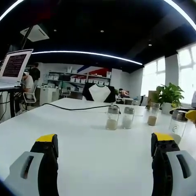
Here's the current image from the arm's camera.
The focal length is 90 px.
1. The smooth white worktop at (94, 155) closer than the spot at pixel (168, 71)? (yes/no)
yes
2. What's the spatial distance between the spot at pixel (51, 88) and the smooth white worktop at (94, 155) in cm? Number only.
344
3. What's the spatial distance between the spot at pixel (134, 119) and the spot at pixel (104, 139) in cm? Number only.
32
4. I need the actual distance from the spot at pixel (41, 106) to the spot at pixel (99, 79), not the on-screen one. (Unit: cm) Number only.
473
